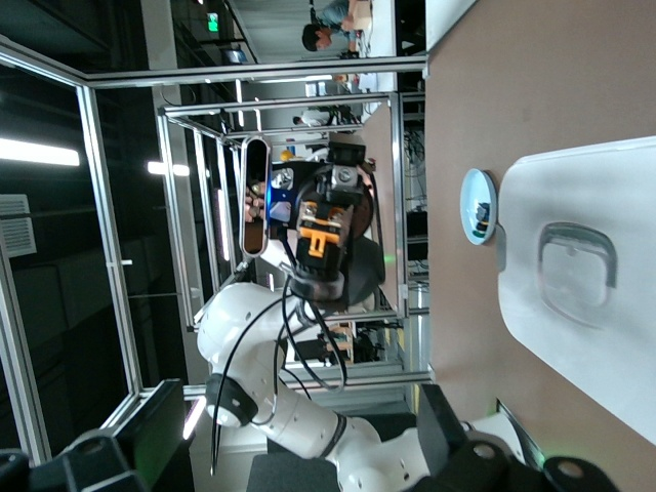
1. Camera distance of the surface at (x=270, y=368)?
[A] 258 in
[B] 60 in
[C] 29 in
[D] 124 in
C
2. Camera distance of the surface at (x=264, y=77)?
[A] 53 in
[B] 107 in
A
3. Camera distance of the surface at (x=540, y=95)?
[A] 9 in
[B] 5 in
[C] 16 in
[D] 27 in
D
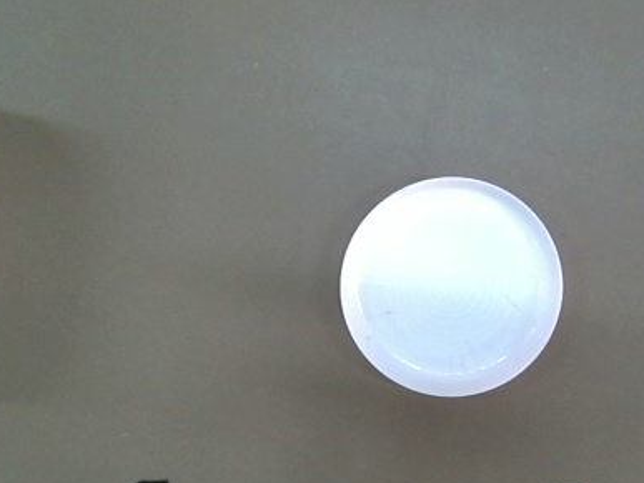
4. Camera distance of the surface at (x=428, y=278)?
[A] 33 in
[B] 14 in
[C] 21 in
C
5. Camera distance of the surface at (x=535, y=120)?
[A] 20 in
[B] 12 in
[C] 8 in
A
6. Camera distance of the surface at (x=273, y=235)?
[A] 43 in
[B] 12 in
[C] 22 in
C
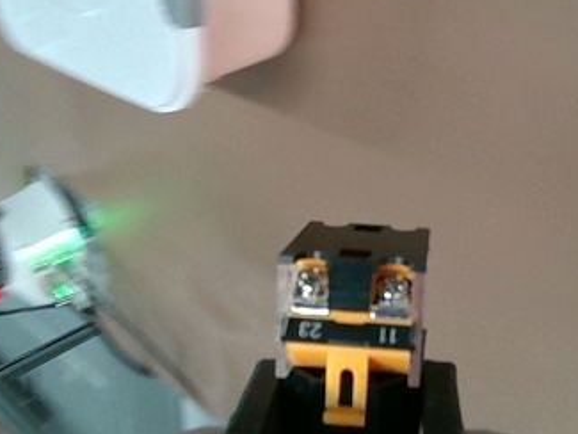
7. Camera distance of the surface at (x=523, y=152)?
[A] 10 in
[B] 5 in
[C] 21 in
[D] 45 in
C
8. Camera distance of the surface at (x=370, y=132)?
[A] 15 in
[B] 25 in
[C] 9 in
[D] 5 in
B
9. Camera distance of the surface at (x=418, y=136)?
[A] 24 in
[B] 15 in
A
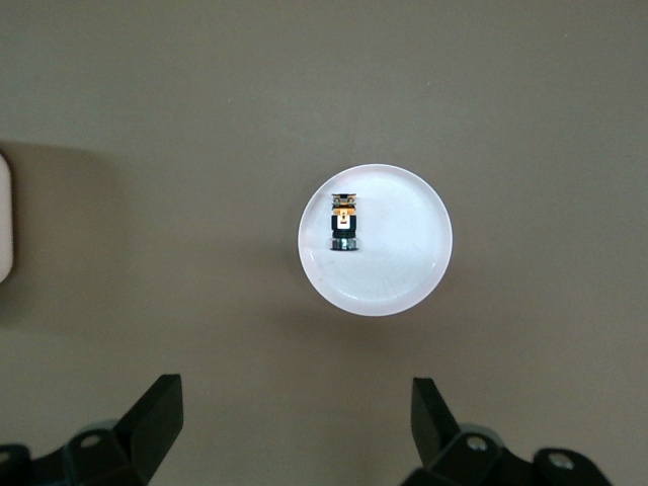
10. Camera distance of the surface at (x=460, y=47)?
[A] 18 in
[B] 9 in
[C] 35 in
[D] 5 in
A
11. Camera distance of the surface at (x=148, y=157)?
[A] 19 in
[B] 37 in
A
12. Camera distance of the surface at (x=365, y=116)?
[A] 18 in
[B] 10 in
A
